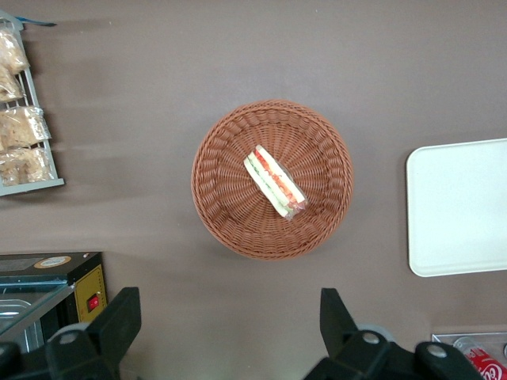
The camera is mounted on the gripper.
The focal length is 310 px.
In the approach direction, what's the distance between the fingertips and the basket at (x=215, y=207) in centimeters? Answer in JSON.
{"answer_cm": 43.7}
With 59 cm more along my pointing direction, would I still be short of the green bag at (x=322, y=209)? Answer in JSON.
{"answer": null}
